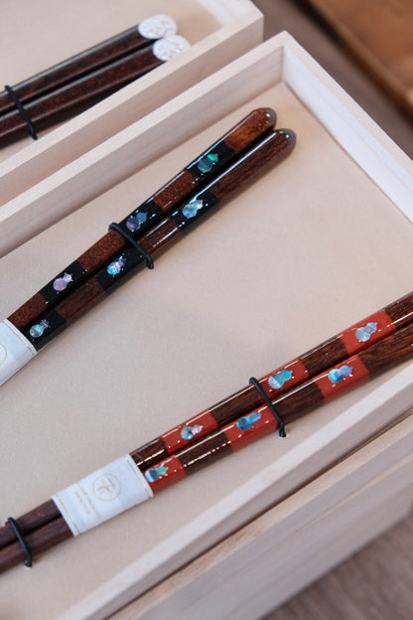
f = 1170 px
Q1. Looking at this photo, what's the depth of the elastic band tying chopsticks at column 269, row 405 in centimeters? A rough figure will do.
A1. Approximately 32 cm.

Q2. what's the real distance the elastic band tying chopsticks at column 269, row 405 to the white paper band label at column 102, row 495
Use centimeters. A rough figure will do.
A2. Approximately 5 cm.

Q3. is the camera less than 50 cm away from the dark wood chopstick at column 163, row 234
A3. Yes.

